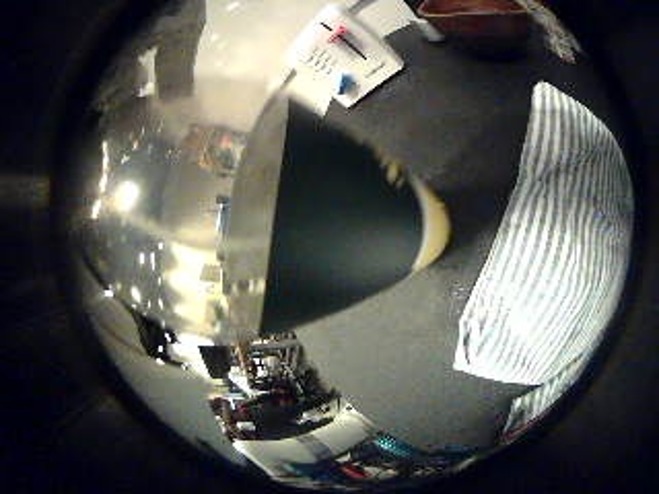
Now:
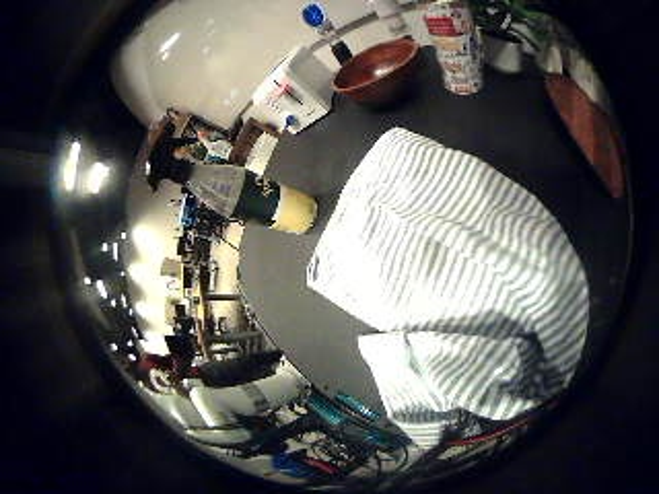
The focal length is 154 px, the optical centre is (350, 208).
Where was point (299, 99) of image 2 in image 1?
[359, 49]
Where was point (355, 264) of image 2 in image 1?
[547, 314]
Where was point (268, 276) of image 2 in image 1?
[336, 322]
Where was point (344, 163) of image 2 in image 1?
[478, 127]
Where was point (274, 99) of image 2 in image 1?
[322, 51]
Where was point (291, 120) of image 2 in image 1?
[346, 83]
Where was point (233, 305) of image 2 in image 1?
hidden
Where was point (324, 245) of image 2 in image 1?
[491, 292]
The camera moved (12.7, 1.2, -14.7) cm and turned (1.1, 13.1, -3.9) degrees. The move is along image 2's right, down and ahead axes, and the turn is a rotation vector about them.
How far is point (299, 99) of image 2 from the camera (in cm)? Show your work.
In image 1: (359, 49)
Lens distortion: too large to triangulate
Estimated depth ~ 34.5 cm
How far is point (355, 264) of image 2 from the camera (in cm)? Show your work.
In image 1: (547, 314)
Lens distortion: too large to triangulate
Estimated depth ~ 21.3 cm
